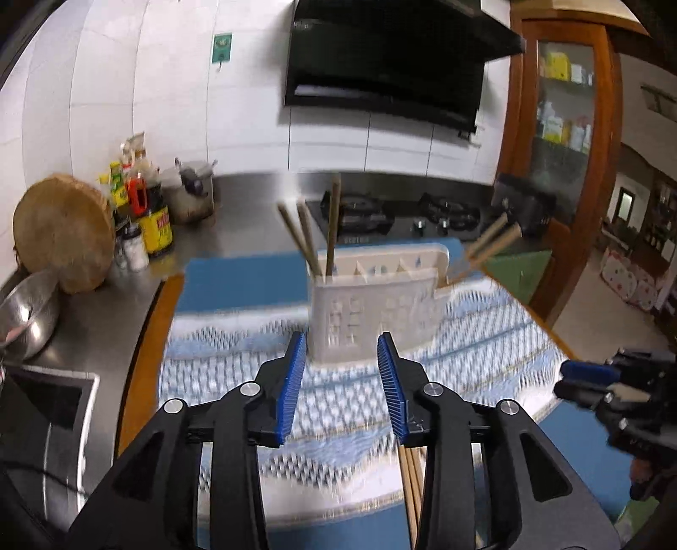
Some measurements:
The white caddy near (375,311) — depth?
0.299 meters

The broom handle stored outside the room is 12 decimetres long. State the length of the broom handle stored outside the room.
12 decimetres

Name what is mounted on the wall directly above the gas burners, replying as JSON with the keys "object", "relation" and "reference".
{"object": "black range hood", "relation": "above", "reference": "gas burners"}

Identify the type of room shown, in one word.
Kitchen

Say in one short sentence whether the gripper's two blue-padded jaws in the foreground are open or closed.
The gripper's jaws are open.

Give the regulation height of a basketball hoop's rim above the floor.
10 feet (about 3.05 m)

